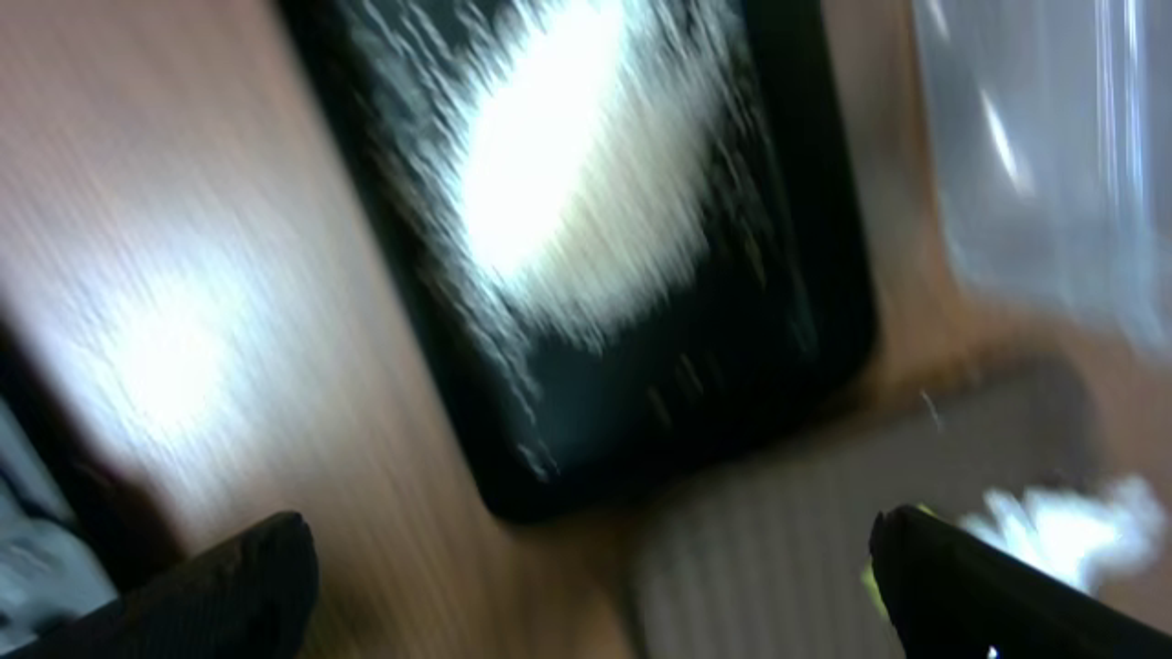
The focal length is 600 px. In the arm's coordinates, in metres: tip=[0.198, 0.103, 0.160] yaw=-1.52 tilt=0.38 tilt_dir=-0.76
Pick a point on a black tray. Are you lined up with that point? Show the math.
Black tray: at (629, 423)
Going straight down, the gripper lands at: (480, 333)
Gap right in the image ≈ 0.069 m
Gap up in the image ≈ -0.047 m
Image right, in the arm's axes = (cos(yaw), sin(yaw)) = (cos(-1.52), sin(-1.52)) = (0.051, -0.999)
Image up, in the arm's axes = (-sin(yaw), cos(yaw)) = (0.999, 0.051)
Move = gap right * image right + gap up * image up = 0.069 * (0.051, -0.999) + (-0.047) * (0.999, 0.051) = (-0.043, -0.071) m
Goal = tip + move = (0.198, 0.103) + (-0.043, -0.071) = (0.155, 0.032) m
Distance to move = sqrt((-0.043)^2 + (-0.071)^2) = 0.083 m
Lined up (within 0.02 m)? 0.083 >= 0.02, so no
